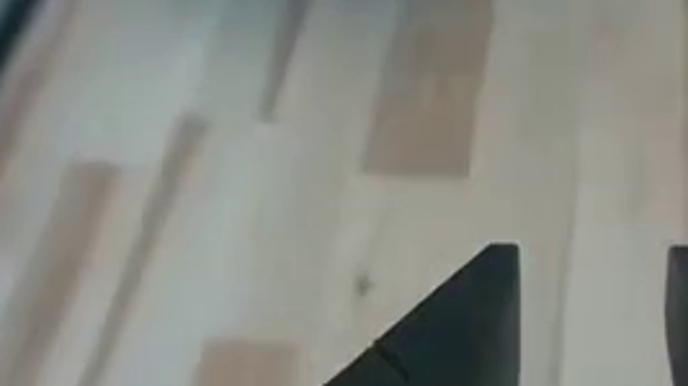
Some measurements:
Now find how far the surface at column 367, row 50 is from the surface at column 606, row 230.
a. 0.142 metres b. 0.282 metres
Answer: a
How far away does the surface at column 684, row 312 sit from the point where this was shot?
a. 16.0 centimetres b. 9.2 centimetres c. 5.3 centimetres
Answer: b
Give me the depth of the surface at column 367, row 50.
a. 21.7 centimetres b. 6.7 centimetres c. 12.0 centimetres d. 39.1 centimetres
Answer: d
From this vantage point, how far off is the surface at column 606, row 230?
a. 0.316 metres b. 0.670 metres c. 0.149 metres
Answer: a
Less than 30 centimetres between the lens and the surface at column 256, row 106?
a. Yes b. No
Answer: b
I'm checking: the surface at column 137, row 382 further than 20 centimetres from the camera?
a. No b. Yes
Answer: b
